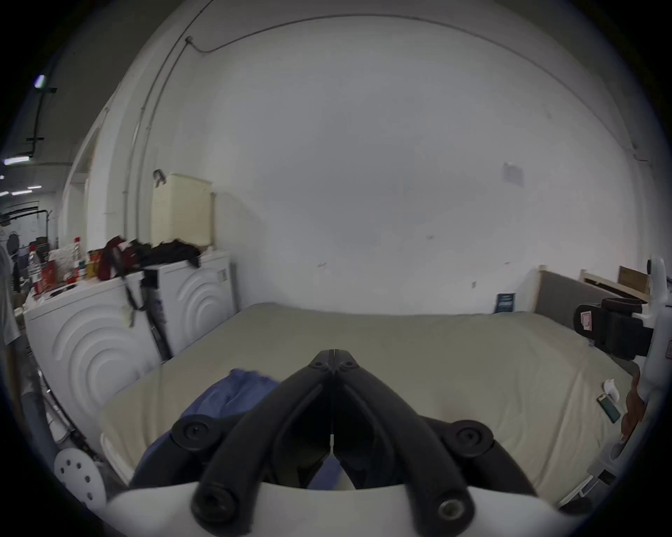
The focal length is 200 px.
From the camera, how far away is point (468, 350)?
0.675 m

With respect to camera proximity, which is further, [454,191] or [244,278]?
[244,278]

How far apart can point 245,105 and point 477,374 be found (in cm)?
205.8

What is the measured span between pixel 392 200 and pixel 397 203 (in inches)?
1.25

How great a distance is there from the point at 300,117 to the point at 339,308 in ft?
4.160

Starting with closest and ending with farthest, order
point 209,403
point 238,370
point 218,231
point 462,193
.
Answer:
point 209,403, point 238,370, point 462,193, point 218,231

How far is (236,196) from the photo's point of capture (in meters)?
1.179

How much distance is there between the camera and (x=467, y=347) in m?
0.697

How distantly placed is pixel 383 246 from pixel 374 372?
0.717m

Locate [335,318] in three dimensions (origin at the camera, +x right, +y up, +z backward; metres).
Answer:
(-0.004, -0.261, -1.041)

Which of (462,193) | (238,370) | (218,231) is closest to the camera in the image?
(238,370)

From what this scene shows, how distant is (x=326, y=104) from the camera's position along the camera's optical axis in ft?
3.275

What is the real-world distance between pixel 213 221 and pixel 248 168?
45.2 cm

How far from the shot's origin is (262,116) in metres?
1.055

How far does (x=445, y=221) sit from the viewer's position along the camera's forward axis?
104.2 centimetres

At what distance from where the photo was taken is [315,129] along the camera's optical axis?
3.412ft

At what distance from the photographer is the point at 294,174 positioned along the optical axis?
110.7 centimetres

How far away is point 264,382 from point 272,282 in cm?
80.0

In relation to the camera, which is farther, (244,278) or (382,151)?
(244,278)

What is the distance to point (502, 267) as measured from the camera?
40.54 inches

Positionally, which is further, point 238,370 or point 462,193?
point 462,193

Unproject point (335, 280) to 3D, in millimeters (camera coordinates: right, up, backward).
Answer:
(-9, -64, -1185)

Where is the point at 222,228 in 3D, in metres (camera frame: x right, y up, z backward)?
(-0.805, 0.287, -1.232)
